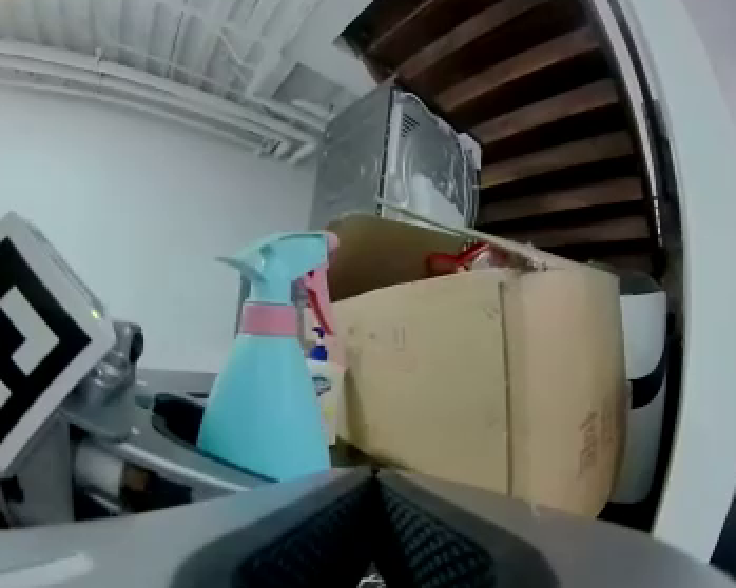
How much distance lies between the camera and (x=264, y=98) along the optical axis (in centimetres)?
205.2

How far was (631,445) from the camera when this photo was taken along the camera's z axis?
31.98 inches

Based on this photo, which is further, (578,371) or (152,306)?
(152,306)

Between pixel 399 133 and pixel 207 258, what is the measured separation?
1.97 m

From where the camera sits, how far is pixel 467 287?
33.6 centimetres

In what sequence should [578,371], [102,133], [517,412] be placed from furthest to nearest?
[102,133], [578,371], [517,412]

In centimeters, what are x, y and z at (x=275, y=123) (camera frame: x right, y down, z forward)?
(-72.6, -134.8, 232.8)

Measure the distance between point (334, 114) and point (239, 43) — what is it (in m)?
0.85

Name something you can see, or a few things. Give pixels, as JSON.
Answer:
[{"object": "bottle", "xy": [268, 397]}]

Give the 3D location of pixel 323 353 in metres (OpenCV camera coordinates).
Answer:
(-0.072, 0.096, 0.509)

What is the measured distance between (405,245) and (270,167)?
7.967 ft

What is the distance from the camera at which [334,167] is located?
1.27 m

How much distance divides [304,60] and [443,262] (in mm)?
1716

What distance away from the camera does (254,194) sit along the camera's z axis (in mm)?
2678

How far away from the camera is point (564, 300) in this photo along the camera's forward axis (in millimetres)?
341

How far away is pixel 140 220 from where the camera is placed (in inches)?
83.94

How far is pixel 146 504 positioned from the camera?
9.7 centimetres

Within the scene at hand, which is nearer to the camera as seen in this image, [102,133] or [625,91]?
[625,91]
